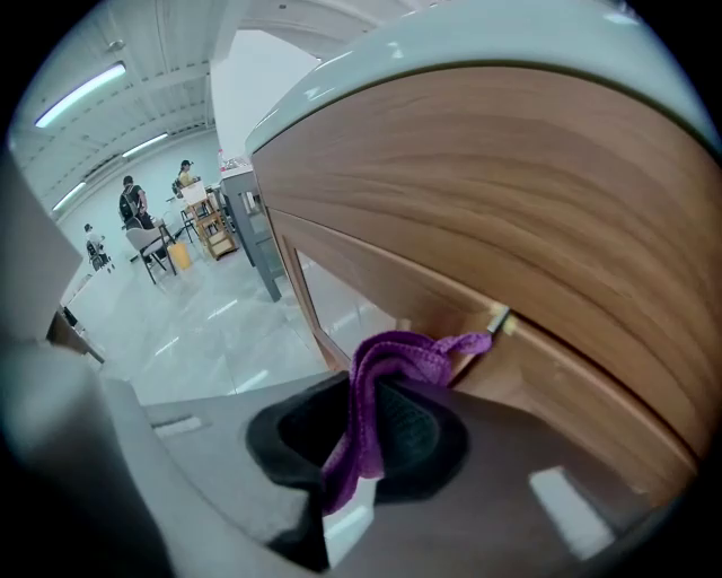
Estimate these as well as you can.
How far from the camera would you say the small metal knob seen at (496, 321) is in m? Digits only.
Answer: 0.059
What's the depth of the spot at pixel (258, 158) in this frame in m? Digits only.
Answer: 0.159
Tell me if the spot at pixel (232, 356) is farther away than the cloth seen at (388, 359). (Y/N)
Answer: Y
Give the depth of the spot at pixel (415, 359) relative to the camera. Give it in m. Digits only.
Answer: 0.098
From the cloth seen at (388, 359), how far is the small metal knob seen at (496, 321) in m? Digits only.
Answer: 0.064
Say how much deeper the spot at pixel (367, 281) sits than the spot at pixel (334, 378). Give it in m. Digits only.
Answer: 0.030
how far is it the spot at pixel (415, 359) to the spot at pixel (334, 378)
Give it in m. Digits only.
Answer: 0.050
